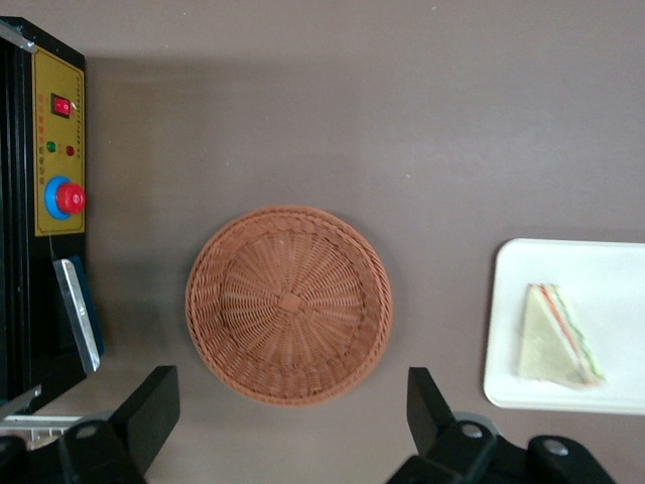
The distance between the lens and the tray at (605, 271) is 58.1 cm.
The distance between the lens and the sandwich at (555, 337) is 59.7 cm.
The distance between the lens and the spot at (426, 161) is 57.1 cm.
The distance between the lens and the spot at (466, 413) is 61.3 cm.
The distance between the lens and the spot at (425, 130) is 56.6 cm.
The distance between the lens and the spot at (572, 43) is 54.4 cm.
